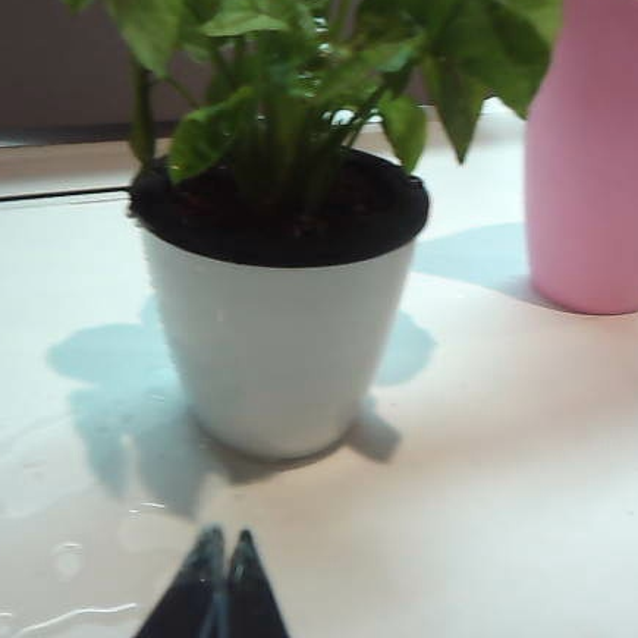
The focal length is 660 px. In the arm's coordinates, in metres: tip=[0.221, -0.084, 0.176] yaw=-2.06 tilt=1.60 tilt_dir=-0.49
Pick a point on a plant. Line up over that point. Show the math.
Plant: pixel (308, 62)
Spot straight below the gripper: below the image
Offset right in the image ≈ 0.013 m
Offset up in the image ≈ 0.161 m
Image right, in the arm's axes = (cos(yaw), sin(yaw)) = (cos(-2.06), sin(-2.06)) = (-0.470, -0.883)
Image up, in the arm's axes = (-sin(yaw), cos(yaw)) = (0.883, -0.470)
Move = offset right * image right + offset up * image up = 0.013 * (-0.470, -0.883) + 0.161 * (0.883, -0.470) = (0.136, -0.087) m
Target = tip + move = (0.221, -0.084) + (0.136, -0.087) = (0.357, -0.171) m
Length of the move = sqrt(0.136^2 + (-0.087)^2) = 0.161 m
Lined up before moving (within 0.02 m)? 0.161 >= 0.02, so no
